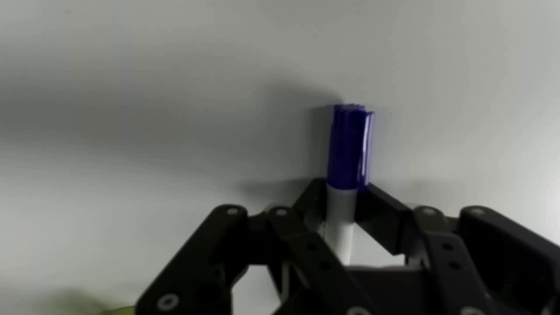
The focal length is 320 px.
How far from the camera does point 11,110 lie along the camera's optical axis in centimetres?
14.5

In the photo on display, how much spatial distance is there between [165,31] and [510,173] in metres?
0.19

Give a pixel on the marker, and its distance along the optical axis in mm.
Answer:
[348,148], 143 mm

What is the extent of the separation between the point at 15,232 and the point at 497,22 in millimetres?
259

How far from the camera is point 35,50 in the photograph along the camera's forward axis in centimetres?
13.6

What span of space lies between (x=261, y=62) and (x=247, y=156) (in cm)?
4.6

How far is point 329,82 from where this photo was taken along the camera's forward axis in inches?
5.87

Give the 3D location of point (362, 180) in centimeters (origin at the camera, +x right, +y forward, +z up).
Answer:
(3.7, 14.9, -1.0)

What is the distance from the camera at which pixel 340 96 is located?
5.99 inches

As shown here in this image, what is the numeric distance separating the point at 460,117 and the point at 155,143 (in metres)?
0.15

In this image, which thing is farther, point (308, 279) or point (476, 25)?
point (476, 25)

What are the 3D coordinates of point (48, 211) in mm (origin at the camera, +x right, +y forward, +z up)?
(-121, 167, -28)

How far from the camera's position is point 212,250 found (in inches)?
3.92

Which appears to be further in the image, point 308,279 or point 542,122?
point 542,122

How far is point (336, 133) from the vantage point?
143 mm

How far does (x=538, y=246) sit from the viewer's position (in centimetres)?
10.3

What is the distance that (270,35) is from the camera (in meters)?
0.14
